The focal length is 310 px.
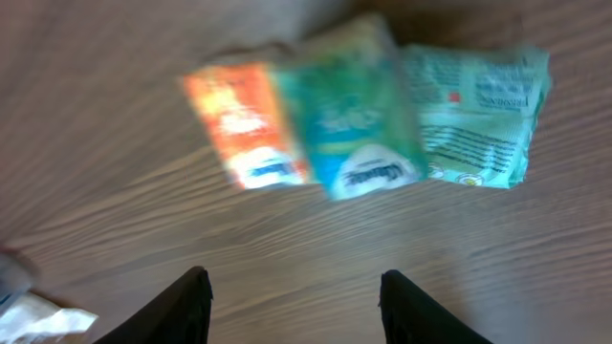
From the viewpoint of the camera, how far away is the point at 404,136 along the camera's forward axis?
151mm

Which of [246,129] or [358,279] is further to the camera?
[358,279]

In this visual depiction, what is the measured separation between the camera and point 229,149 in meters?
0.17

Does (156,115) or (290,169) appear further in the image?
(156,115)

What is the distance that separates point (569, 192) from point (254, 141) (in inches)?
7.73

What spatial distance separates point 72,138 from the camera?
225 mm

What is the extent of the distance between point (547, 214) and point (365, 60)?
0.554 feet

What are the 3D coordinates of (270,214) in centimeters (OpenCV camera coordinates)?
(-2.6, 3.4, 24.1)

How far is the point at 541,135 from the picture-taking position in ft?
0.57

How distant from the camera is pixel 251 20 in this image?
16.2 cm

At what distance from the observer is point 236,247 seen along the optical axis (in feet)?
0.88

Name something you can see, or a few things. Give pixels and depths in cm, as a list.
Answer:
- orange packet (243, 129): 16.4 cm
- teal packet (354, 120): 14.9 cm
- green printed packet (479, 109): 14.1 cm
- white scrap (38, 320): 36.0 cm

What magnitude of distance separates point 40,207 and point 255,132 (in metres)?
0.24

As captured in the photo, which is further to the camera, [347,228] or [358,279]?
[358,279]

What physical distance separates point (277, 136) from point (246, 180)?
1.51 inches

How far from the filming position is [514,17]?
14.4cm

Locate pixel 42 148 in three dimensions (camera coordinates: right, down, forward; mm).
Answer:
(-199, -17, 235)

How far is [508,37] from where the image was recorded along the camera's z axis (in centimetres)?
14.9
